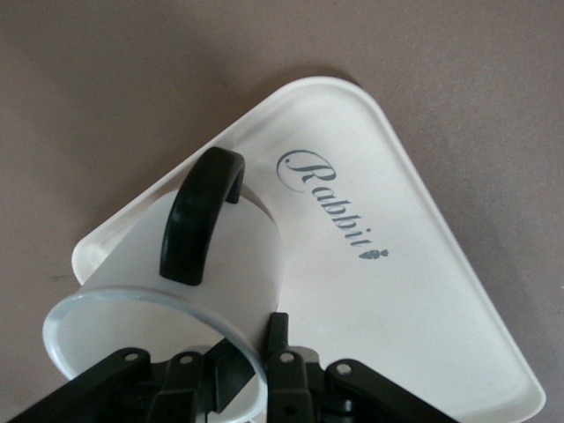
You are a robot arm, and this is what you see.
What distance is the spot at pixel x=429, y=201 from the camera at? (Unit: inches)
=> 7.3 inches.
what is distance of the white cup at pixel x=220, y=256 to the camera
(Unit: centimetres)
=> 13.9 centimetres.
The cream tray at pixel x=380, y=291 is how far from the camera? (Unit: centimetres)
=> 22.4 centimetres.
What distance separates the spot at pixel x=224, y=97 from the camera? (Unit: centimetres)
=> 17.1 centimetres.
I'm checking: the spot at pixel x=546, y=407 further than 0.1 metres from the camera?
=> Yes.
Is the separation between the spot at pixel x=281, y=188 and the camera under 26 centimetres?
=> Yes.
